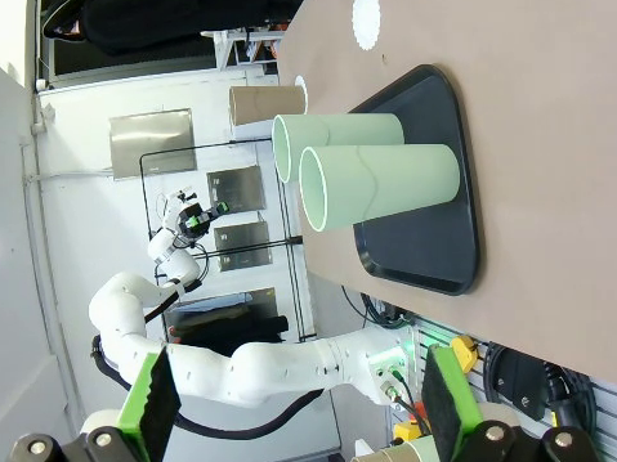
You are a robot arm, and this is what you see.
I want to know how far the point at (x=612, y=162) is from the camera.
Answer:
I'd say 0.291 metres.
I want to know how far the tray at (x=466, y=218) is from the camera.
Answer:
I'd say 0.473 metres.
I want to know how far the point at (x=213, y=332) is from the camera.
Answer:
I'd say 3.724 metres.
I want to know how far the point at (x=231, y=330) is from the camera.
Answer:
I'd say 3.769 metres.
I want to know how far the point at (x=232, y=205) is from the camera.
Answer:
I'd say 4.195 metres.
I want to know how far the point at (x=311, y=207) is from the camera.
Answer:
I'd say 0.508 metres.
